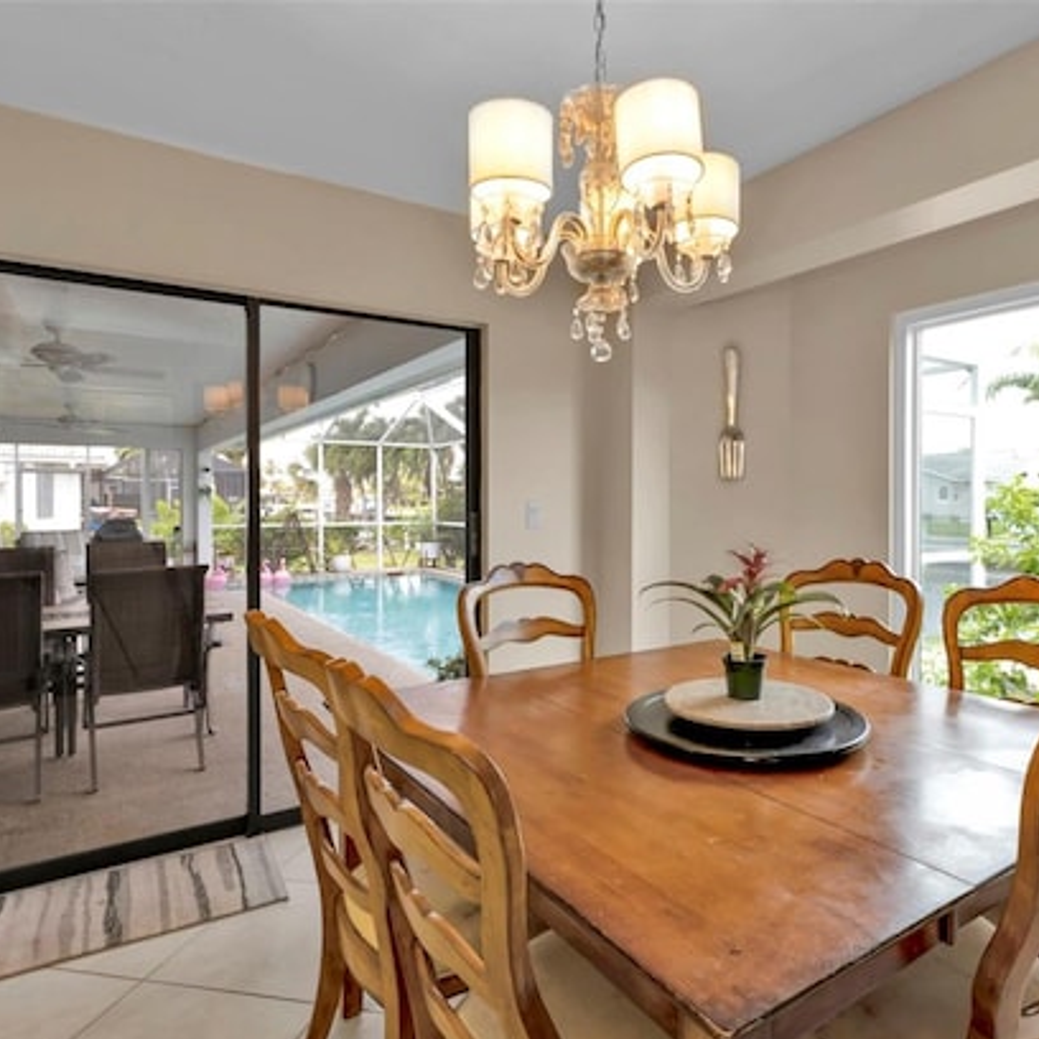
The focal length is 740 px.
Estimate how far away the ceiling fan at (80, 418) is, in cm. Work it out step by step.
Edges: (59, 411), (113, 430)
True size ~ 20.0 cm
Size in the image = sqrt((113 - 59)**2 + (430 - 411)**2) = 57 px
Distance from the camera = focal length * true size / size in the image = 740 * 20.0 / 57 = 259.6 cm
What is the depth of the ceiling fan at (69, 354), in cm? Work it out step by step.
Edges: (44, 326), (110, 363)
True size ~ 26.0 cm
Size in the image = sqrt((110 - 44)**2 + (363 - 326)**2) = 76 px
Distance from the camera = focal length * true size / size in the image = 740 * 26.0 / 76 = 253.2 cm
